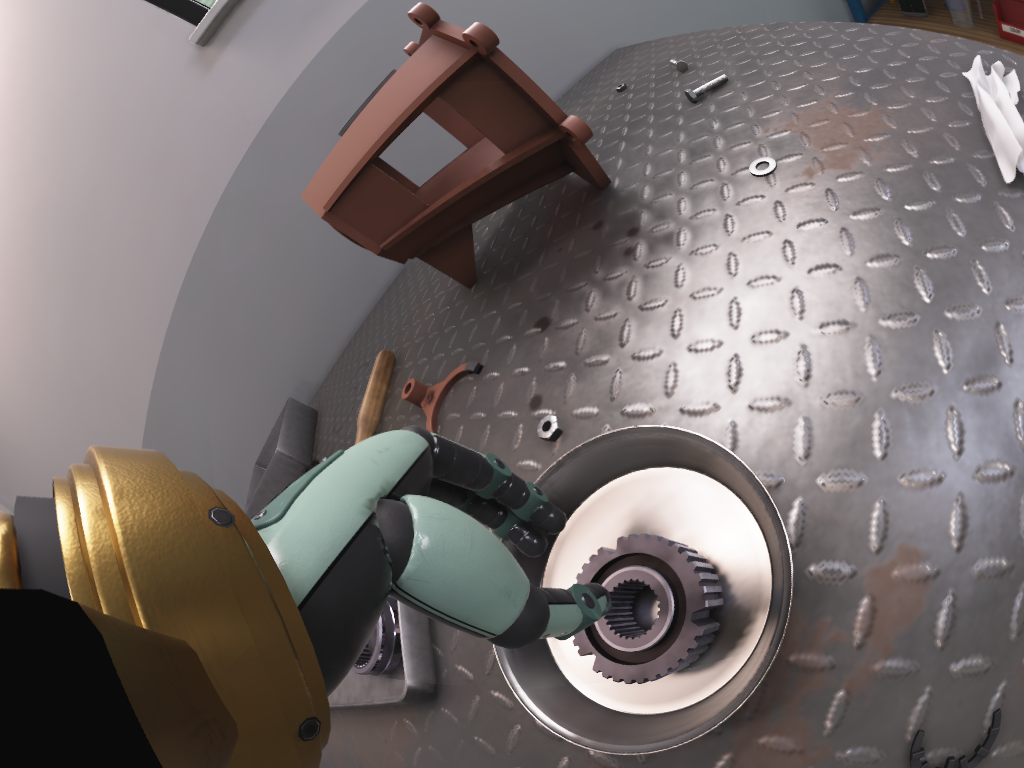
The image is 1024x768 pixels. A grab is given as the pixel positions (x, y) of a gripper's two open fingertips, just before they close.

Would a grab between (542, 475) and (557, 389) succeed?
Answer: Yes

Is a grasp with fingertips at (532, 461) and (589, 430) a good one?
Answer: No

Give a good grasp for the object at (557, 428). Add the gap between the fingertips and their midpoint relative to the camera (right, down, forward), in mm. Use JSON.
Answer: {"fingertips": [[538, 455], [567, 404]], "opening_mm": 41, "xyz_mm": [29, 32, 268]}

